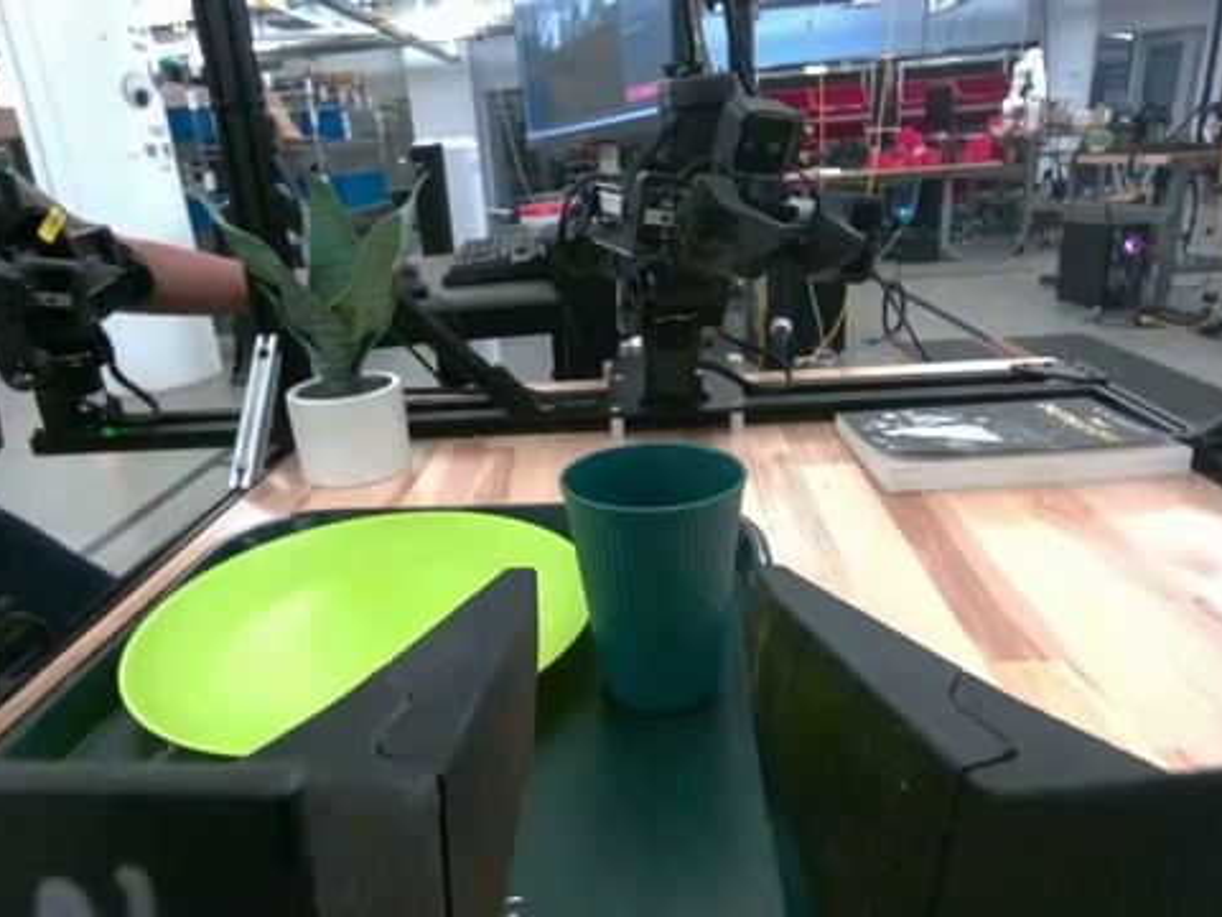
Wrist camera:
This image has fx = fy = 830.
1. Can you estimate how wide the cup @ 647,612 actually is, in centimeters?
The cup @ 647,612: about 6.6 cm.
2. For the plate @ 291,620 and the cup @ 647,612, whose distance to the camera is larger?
That would be the plate.
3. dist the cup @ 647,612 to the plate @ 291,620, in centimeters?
Just about 23.1 cm.
